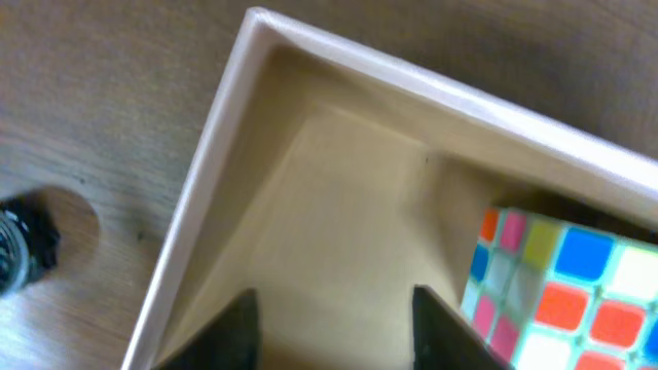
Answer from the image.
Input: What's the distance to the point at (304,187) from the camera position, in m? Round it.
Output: 0.17
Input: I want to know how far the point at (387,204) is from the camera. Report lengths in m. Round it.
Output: 0.17
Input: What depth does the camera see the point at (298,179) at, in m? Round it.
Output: 0.17
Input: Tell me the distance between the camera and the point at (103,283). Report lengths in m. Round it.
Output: 0.19
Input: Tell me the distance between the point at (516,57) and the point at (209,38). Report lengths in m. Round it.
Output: 0.15
